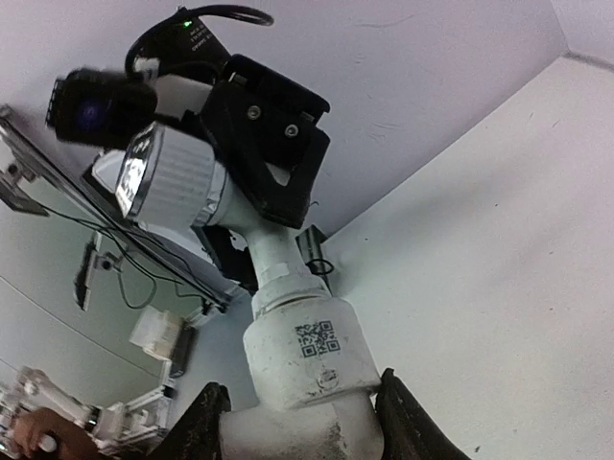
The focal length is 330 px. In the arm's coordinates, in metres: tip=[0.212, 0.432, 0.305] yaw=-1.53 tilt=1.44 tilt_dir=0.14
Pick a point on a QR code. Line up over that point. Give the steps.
QR code: at (309, 353)
Where the gripper would land: (307, 395)
Error right in the picture ≈ 0.011 m
Error up in the picture ≈ 0.005 m
Picture right, in the arm's axes = (cos(yaw), sin(yaw)) = (cos(-1.53), sin(-1.53)) = (0.041, -0.999)
Picture up, in the arm's axes = (-sin(yaw), cos(yaw)) = (0.999, 0.041)
Move = error right · picture right + error up · picture up = 0.011 · (0.041, -0.999) + 0.005 · (0.999, 0.041) = (0.005, -0.011) m
New position = tip + move = (0.212, 0.432) + (0.005, -0.011) = (0.217, 0.421) m
Distance to move = √(0.005² + (-0.011)²) = 0.012 m
Already lined up (within 0.02 m)? 0.012 < 0.02, so yes
